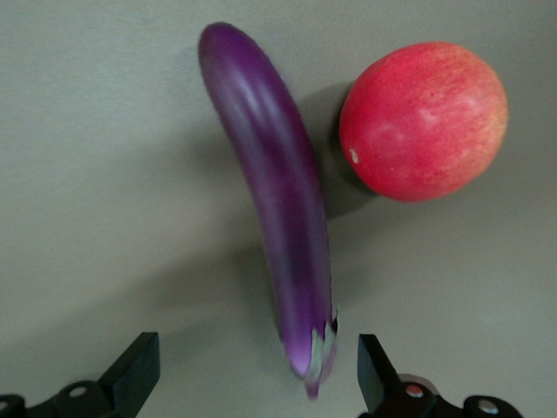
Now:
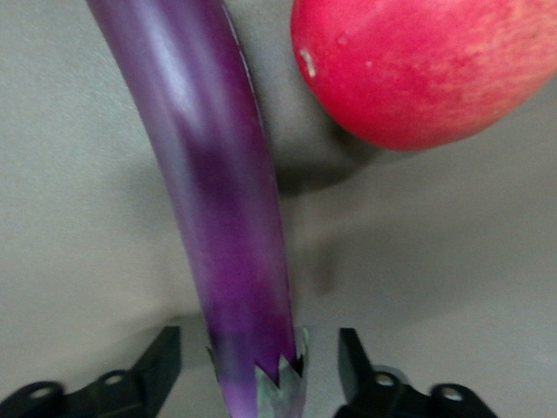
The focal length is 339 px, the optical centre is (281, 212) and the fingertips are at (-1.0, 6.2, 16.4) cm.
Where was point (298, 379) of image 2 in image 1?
[334, 337]
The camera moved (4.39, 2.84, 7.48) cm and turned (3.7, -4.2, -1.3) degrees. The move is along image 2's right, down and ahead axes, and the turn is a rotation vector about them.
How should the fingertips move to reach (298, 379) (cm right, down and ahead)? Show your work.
Match in image 1: (334, 337)
Lens distortion: small
Corrected for the turn = (334, 337) rotated by (-3.7, 4.2, 1.3) degrees = (358, 366)
Disparity in x = 358 - 298 = 60 px
Pixels from centre = 358 - 281 = 77 px
Depth = (focal length * move right - pixels from centre * move ahead) / disparity = (339 * 4.39 - 77 * 7.48) / 60 = (1488.21 - 575.96) / 60 = 912.25 / 60 = 15.2 cm
Right of the camera = (x - centre x) * depth / focal length = (298 - 281) * 15.2 / 339 = 0.8 cm
Down from the camera = (y - centre y) * depth / focal length = (379 - 212) * 15.2 / 339 = 7.5 cm
From the fingertips = (right, down, depth) - fingertips = (0.8, 7.5, 15.2) - (-1.0, 6.2, 16.4) = (1.8, 1.3, -1.2) cm
Is that point where the fingertips would close? maybe
